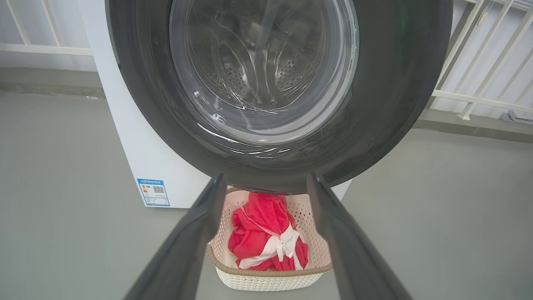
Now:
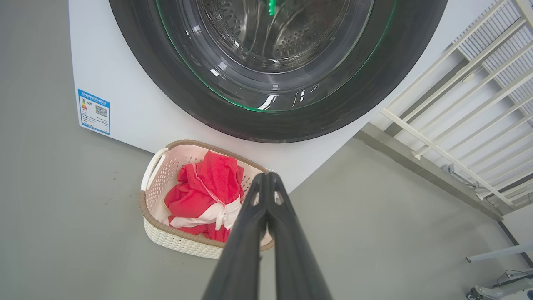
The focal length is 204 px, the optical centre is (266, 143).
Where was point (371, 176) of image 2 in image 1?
[422, 157]
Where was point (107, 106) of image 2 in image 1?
[162, 184]
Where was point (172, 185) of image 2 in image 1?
[230, 231]
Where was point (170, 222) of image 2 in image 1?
[238, 266]
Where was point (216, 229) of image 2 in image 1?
[280, 260]
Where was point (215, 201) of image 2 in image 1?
[270, 234]
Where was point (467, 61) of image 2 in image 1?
[473, 4]
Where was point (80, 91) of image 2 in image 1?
[139, 179]
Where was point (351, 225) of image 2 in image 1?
[419, 216]
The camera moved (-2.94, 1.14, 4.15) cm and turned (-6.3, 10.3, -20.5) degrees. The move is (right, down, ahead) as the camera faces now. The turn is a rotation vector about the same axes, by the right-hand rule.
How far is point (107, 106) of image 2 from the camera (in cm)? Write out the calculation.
Same point in image 1: (162, 184)
Lens distortion: small
With the camera's turn undone = (162, 184) rotated by (6.3, -10.3, 20.5) degrees = (107, 115)
Parallax in y = 115 − 106 = 9 px, too small to triangulate
Depth ≈ 44.2 cm
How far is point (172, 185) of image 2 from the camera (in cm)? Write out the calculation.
Same point in image 1: (230, 231)
Lens distortion: small
With the camera's turn undone = (230, 231) rotated by (6.3, -10.3, 20.5) degrees = (167, 186)
Parallax in x = 167 − 172 = -5 px, too small to triangulate
Depth ≈ 47.8 cm
